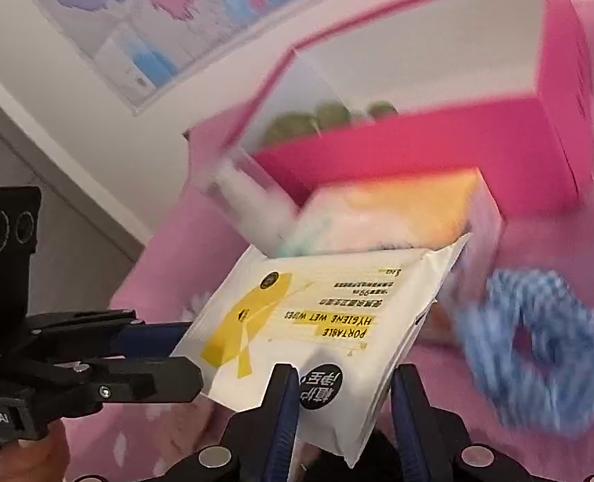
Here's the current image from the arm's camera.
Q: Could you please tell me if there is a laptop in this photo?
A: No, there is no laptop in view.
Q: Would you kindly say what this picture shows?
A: The picture shows a black gripper with a packet of wet wipes, with a pink box and other small items on a pink surface behind it.
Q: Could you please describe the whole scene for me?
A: A black gripper is holding a white and yellow packet of portable hygiene wet wipes above a pink surface. Around it are an open pink box with some green items inside, a colorful package, a blurry white item and a blue and white scrunchie. Part of a colorful map or poster can be seen on the wall behind.
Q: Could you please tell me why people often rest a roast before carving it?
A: Resting a roast helps it keep more of its juices when it is carved.
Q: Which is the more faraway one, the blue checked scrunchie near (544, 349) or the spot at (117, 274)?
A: spot at (117, 274)
